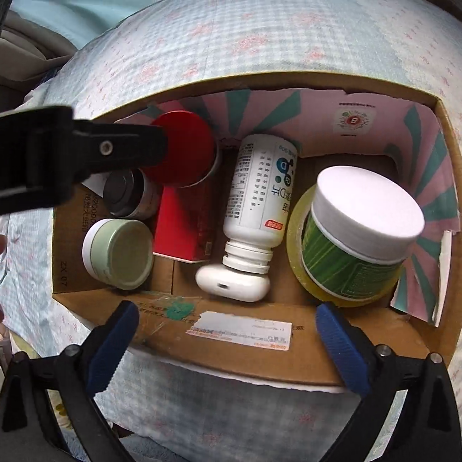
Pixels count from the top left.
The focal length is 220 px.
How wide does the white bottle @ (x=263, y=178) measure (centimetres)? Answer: About 4.5 centimeters
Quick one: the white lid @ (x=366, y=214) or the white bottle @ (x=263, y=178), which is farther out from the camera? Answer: The white bottle
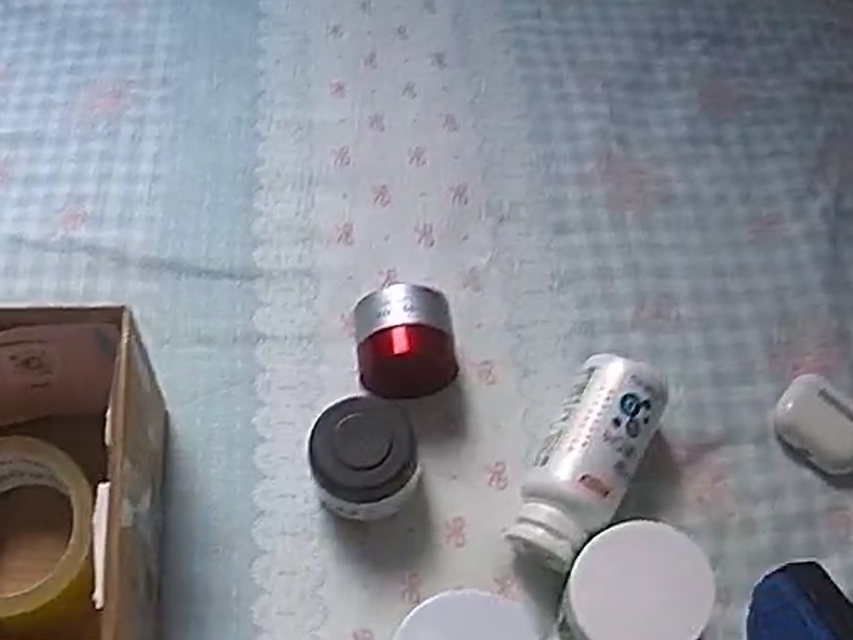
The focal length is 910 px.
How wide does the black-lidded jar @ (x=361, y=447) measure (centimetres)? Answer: About 5.2 centimeters
